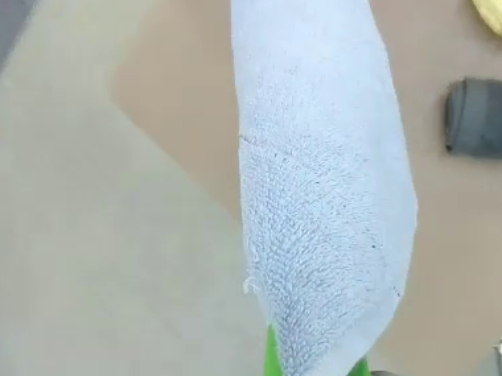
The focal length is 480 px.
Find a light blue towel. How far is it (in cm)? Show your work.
Location: (326, 189)
Opposite edges: (243, 213), (415, 203)
Span in pixels = sqrt((415 - 243)**2 + (213 - 203)**2) = 172 px
True span ~ 5.4 cm
Distance = focal length * true span / span in pixels = 480 * 5.4 / 172 = 15.1 cm
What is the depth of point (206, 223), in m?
1.563
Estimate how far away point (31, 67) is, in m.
1.688
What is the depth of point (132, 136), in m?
1.590
